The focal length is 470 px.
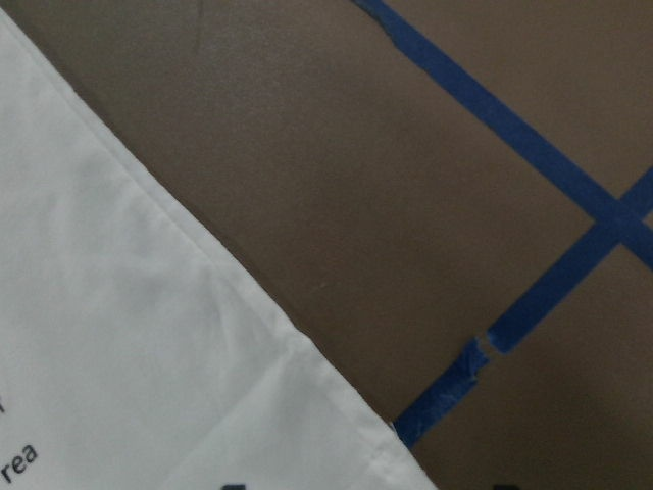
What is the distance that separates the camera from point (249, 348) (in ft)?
0.54

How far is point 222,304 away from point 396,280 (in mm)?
62

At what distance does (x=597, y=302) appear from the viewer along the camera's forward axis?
0.15 metres

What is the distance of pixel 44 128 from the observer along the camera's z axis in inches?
7.42

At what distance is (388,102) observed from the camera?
0.569ft

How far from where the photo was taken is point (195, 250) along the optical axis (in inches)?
6.84

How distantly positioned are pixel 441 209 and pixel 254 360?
8.4 centimetres

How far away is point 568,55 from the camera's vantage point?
16.5 cm

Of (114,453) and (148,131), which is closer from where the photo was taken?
(114,453)

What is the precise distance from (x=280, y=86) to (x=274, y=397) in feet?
0.38

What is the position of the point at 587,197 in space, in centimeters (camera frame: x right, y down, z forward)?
(8.7, -1.5, 15.8)

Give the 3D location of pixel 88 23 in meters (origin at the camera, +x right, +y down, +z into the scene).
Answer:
(-0.101, -0.093, 0.198)

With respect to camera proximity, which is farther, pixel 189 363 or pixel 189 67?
pixel 189 67

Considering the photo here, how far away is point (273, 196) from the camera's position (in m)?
0.18

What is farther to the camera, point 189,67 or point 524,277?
point 189,67

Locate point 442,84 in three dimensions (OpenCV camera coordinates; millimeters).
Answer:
(42, -58, 171)

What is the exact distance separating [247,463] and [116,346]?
6.3 centimetres

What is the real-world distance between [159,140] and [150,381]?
3.60 inches

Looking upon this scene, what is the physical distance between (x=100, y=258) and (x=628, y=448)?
0.19m

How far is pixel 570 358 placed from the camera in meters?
0.15

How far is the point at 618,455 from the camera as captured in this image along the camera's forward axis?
14.7 cm
